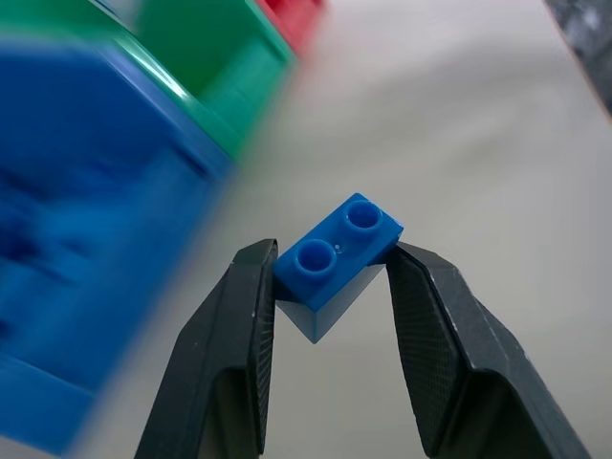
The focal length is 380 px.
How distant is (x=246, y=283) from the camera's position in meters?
0.08

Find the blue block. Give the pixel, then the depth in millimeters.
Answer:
(336,249), 93 millimeters

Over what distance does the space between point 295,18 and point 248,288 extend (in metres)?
0.25

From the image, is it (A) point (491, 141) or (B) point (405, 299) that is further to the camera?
(A) point (491, 141)

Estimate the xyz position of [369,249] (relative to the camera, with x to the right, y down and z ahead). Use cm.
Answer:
(1.6, 0.5, 9.3)

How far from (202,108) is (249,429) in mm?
153

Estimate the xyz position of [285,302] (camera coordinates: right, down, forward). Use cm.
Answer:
(-0.5, 1.8, 9.4)

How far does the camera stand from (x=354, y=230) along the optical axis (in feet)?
0.31

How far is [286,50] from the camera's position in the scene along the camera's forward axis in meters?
0.25

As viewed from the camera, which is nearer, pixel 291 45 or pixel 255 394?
pixel 255 394

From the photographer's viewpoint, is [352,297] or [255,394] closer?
[255,394]

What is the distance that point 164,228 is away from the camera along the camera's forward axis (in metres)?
0.16

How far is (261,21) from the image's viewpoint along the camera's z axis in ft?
0.76

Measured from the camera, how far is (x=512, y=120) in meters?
0.24

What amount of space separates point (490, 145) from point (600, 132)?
0.07 m

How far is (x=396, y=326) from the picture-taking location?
0.09m

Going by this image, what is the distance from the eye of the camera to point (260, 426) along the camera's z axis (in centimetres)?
6.8

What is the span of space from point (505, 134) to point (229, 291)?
0.733 feet
